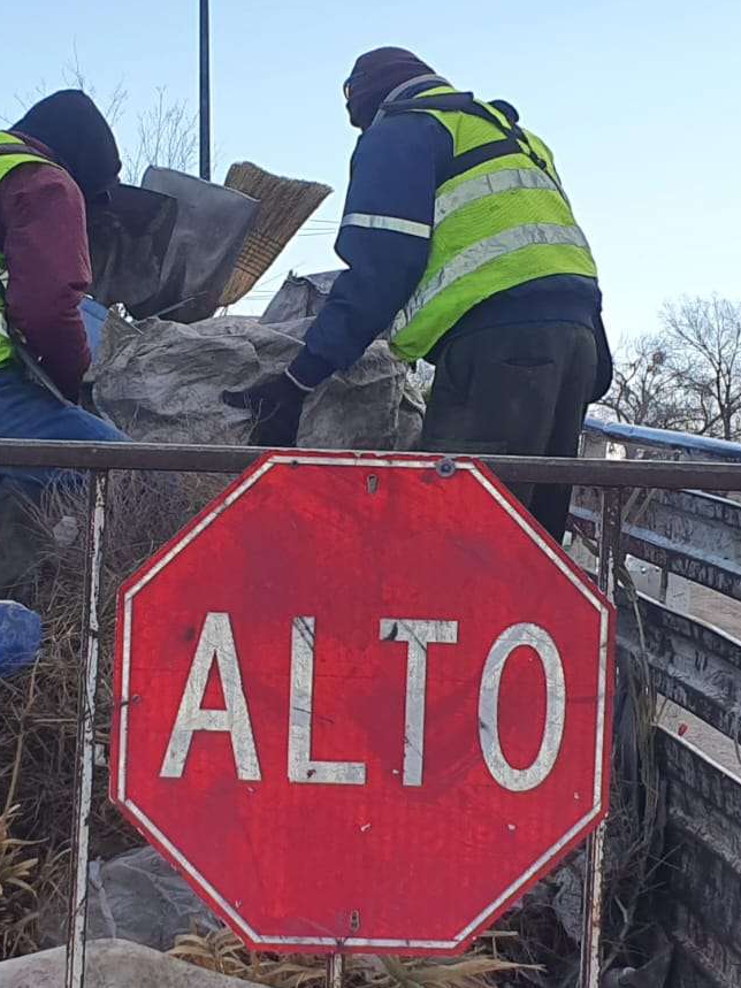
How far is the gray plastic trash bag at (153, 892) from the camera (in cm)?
290.2
